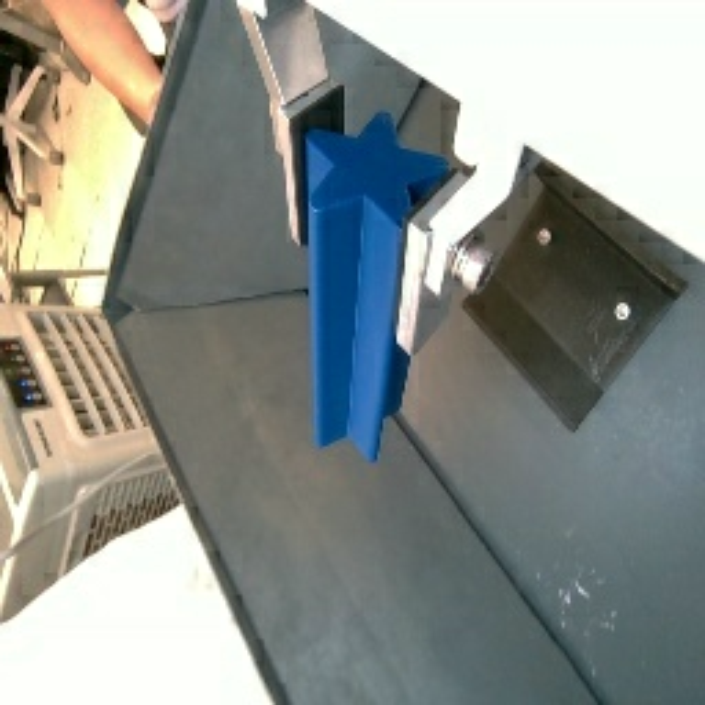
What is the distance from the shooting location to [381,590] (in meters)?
0.39

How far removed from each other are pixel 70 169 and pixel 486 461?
107.34 inches

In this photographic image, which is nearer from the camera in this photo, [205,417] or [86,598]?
[86,598]

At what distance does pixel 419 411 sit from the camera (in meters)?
0.45

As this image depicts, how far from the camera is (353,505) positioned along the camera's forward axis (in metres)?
0.42

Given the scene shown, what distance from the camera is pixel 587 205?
13.75 inches

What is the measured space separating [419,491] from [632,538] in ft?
0.58

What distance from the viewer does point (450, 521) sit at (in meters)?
0.41

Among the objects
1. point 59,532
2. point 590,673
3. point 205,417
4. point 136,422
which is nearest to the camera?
point 590,673

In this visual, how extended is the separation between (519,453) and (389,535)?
0.13m

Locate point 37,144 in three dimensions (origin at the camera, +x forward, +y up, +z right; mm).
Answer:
(2406, 882, -1738)

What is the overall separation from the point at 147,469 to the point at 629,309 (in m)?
0.90

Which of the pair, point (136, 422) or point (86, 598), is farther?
point (136, 422)

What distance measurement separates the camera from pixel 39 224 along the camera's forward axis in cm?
264.4

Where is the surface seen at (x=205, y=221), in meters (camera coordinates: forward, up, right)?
(0.483, 0.111, -0.157)

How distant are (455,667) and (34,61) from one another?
11.353ft

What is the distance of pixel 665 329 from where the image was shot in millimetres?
327

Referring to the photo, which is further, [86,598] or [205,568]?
[205,568]

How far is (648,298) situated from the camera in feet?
1.07

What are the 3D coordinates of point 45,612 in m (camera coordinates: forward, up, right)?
(0.328, -0.151, -0.231)

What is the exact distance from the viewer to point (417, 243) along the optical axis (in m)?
0.11

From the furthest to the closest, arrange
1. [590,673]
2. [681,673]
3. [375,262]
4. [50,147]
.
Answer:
[50,147] > [590,673] > [681,673] > [375,262]

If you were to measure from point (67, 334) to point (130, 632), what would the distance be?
90.3 cm
